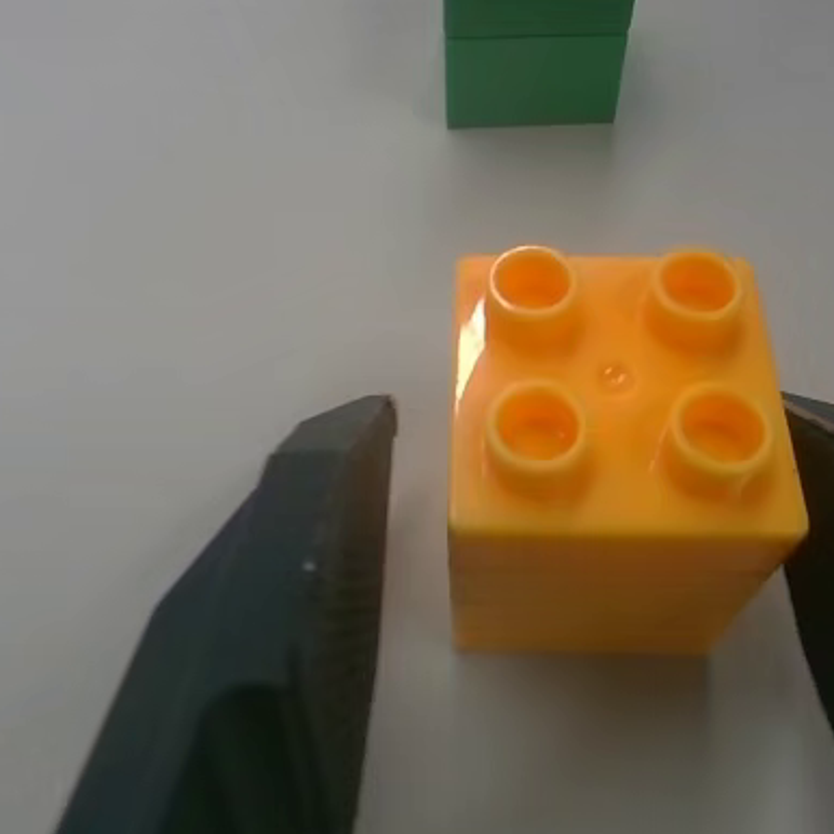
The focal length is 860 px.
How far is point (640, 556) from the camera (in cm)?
7.8
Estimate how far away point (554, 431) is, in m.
0.079
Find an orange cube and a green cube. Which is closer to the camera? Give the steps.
Orange cube: pixel (627, 498), depth ≈ 7.6 cm
Green cube: pixel (528, 81), depth ≈ 15.0 cm
Depths: 7.6 < 15.0
Answer: orange cube
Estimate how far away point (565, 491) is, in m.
0.076
